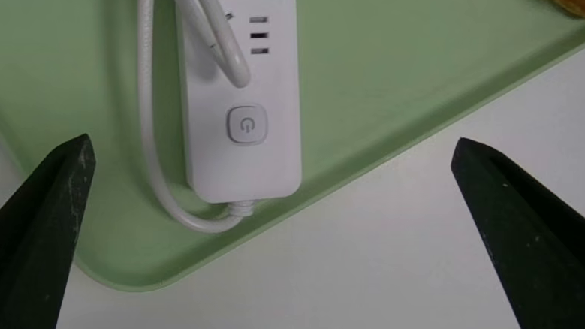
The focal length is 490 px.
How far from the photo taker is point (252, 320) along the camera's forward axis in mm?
251

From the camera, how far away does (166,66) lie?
0.727 ft

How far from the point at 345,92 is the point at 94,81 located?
0.121 m

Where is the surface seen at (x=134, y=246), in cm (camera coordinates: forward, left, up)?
(22.8, 7.7, -4.0)

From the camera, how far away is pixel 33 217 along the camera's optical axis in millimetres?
86

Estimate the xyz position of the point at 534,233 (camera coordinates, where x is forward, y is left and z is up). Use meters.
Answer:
(0.093, -0.044, -0.013)

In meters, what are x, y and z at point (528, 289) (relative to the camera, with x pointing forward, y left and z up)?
(0.097, -0.044, -0.024)

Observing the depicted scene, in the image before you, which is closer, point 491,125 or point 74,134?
point 74,134

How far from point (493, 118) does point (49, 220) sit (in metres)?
0.245

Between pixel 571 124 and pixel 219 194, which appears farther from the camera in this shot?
pixel 571 124

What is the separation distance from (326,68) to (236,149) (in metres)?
0.069

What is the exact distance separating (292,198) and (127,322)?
10.3 centimetres

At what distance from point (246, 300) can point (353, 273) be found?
0.193 feet

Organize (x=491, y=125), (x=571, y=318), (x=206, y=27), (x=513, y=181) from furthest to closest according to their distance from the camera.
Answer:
(x=491, y=125), (x=206, y=27), (x=513, y=181), (x=571, y=318)

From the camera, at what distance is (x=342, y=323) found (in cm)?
26.5

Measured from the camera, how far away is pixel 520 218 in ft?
0.322

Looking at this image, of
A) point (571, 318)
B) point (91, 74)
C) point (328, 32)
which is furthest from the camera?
point (328, 32)

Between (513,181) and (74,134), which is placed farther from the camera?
(74,134)

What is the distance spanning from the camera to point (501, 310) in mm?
292

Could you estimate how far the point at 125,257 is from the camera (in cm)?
22.8

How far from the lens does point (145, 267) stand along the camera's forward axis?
230 mm

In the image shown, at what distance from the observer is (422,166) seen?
266 millimetres

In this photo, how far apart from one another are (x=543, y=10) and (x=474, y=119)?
0.220 feet
